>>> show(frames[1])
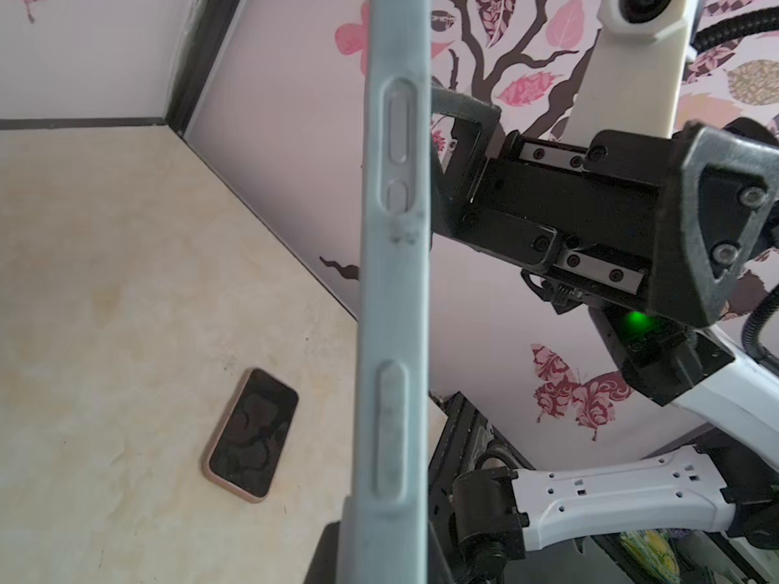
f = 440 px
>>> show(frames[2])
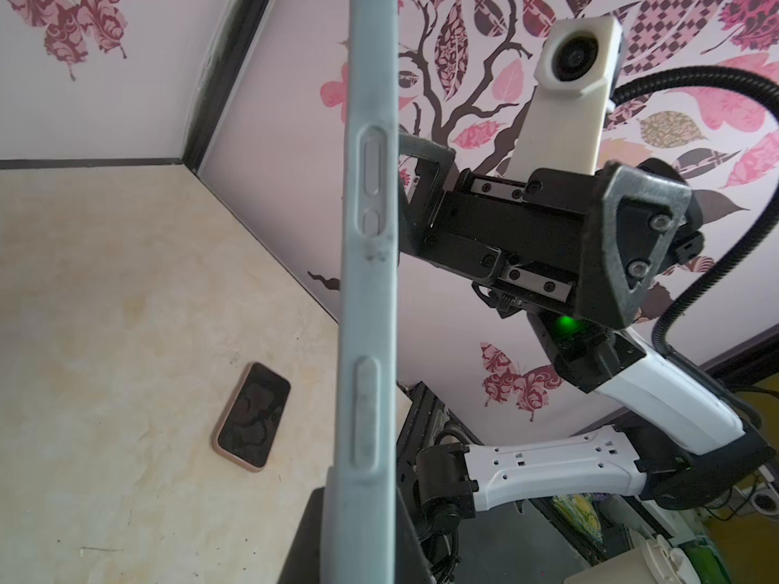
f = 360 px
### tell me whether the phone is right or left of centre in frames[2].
left

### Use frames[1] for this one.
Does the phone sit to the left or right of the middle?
left

